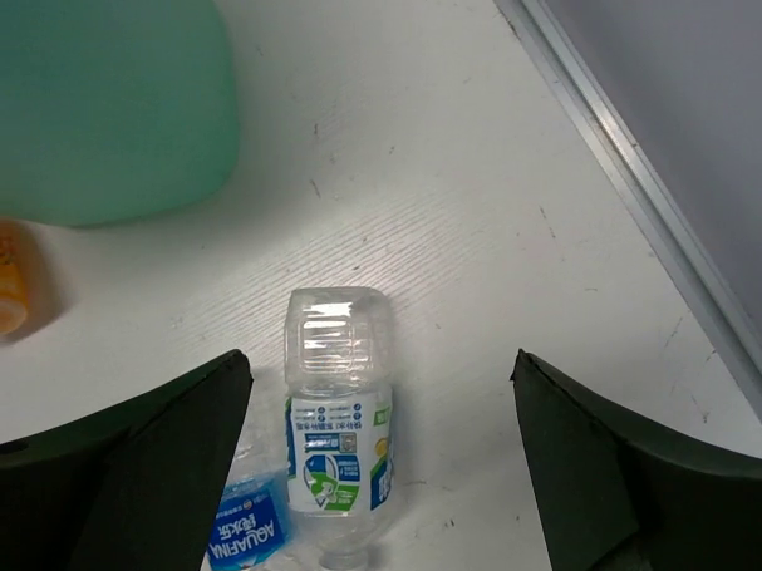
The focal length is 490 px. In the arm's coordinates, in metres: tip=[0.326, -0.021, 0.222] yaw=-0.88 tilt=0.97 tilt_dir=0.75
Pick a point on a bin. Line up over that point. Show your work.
Bin: pixel (114, 107)
Going straight down, the gripper lands at: (420, 354)
Offset right in the picture ≈ -0.140 m
Offset up in the picture ≈ 0.120 m
Picture right, in the arm's axes = (cos(yaw), sin(yaw)) = (cos(-0.88), sin(-0.88)) = (0.637, -0.771)
Picture up, in the arm's axes = (-sin(yaw), cos(yaw)) = (0.771, 0.637)
Move = offset right × picture right + offset up × picture up = -0.140 × (0.637, -0.771) + 0.120 × (0.771, 0.637) = (0.003, 0.184) m
Goal = tip + move = (0.326, -0.021) + (0.003, 0.184) = (0.329, 0.163) m
Distance to move = √(0.003² + 0.184²) = 0.184 m
Lined up already (within 0.02 m)? 0.184 ≥ 0.02, so no
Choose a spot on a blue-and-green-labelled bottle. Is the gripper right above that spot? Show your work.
Blue-and-green-labelled bottle: pixel (337, 438)
Going straight down, the gripper lands at: (420, 354)
Offset right in the picture ≈ -0.046 m
Offset up in the picture ≈ -0.050 m
Picture right, in the arm's axes = (cos(yaw), sin(yaw)) = (cos(-0.88), sin(-0.88)) = (0.637, -0.771)
Picture up, in the arm's axes = (-sin(yaw), cos(yaw)) = (0.771, 0.637)
Move = offset right × picture right + offset up × picture up = -0.046 × (0.637, -0.771) + (-0.050) × (0.771, 0.637) = (-0.068, 0.004) m
Goal = tip + move = (0.326, -0.021) + (-0.068, 0.004) = (0.258, -0.017) m
Distance to move = √((-0.068)² + 0.004²) = 0.068 m
Lined up (within 0.02 m)? 0.068 ≥ 0.02, so no
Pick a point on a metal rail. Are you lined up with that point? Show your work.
Metal rail: pixel (653, 213)
Going straight down, the gripper lands at: (420, 354)
Offset right in the picture ≈ 0.172 m
Offset up in the picture ≈ 0.104 m
Picture right, in the arm's axes = (cos(yaw), sin(yaw)) = (cos(-0.88), sin(-0.88)) = (0.637, -0.771)
Picture up, in the arm's axes = (-sin(yaw), cos(yaw)) = (0.771, 0.637)
Move = offset right × picture right + offset up × picture up = 0.172 × (0.637, -0.771) + 0.104 × (0.771, 0.637) = (0.190, -0.066) m
Goal = tip + move = (0.326, -0.021) + (0.190, -0.066) = (0.516, -0.087) m
Distance to move = √(0.190² + (-0.066)²) = 0.201 m
Lined up (within 0.02 m)? 0.201 ≥ 0.02, so no
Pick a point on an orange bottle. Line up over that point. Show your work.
Orange bottle: pixel (9, 282)
Going straight down, the gripper lands at: (420, 354)
Offset right in the picture ≈ -0.287 m
Offset up in the picture ≈ 0.048 m
Picture right, in the arm's axes = (cos(yaw), sin(yaw)) = (cos(-0.88), sin(-0.88)) = (0.637, -0.771)
Picture up, in the arm's axes = (-sin(yaw), cos(yaw)) = (0.771, 0.637)
Move = offset right × picture right + offset up × picture up = -0.287 × (0.637, -0.771) + 0.048 × (0.771, 0.637) = (-0.146, 0.252) m
Goal = tip + move = (0.326, -0.021) + (-0.146, 0.252) = (0.180, 0.231) m
Distance to move = √((-0.146)² + 0.252²) = 0.291 m
Lined up already (within 0.02 m)? 0.291 ≥ 0.02, so no
